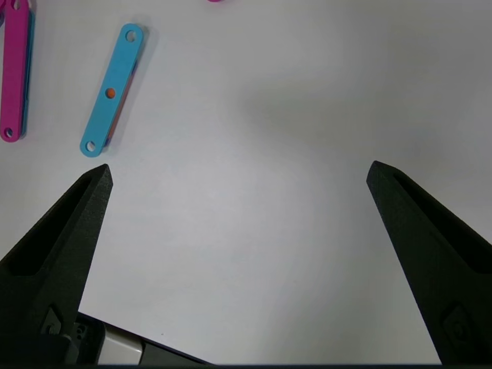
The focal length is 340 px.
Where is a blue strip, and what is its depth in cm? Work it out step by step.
Position in the image: (126, 50)
Opposite edges: (89, 156), (136, 24)
Size in the image = √((136 - 89)² + (156 - 24)²) = 140 px
Actual size ≈ 11.9 cm
Depth = focal length × actual size / size in the image = 340 × 11.9 / 140 = 28.9 cm
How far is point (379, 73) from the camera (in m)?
0.265
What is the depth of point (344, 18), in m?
0.262
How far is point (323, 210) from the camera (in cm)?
28.9
